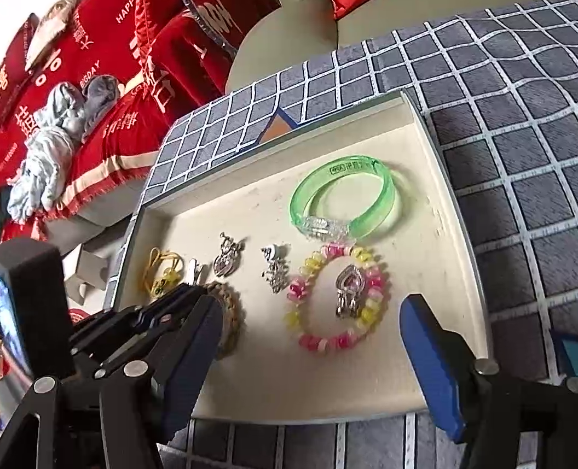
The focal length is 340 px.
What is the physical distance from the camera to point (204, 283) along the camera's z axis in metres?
0.272

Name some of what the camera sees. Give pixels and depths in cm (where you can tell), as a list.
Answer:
- cream tray (457, 227): 16.4 cm
- pink-and-yellow bead bracelet (319, 338)
- silver heart pendant (350, 289): 20.0 cm
- green bangle (346, 199)

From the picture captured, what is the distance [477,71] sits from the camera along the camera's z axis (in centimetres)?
23.6

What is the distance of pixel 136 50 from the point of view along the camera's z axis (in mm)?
1240

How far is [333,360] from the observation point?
187mm

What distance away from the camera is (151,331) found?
7.98 inches

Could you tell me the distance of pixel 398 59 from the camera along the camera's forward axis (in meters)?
0.300

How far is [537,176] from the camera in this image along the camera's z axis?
17.0cm

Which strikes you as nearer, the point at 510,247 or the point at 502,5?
the point at 510,247

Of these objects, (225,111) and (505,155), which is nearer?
(505,155)

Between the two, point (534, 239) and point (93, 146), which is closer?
point (534, 239)

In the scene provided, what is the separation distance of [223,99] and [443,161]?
340mm

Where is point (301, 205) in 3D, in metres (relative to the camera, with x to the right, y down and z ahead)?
(0.009, -0.021, 0.243)

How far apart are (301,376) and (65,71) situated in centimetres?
187.5

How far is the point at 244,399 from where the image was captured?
203 millimetres

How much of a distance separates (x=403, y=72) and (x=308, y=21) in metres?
0.500

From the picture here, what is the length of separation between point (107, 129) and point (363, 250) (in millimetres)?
1198

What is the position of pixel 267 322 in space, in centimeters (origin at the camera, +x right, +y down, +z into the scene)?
(-1.5, 6.0, 22.4)
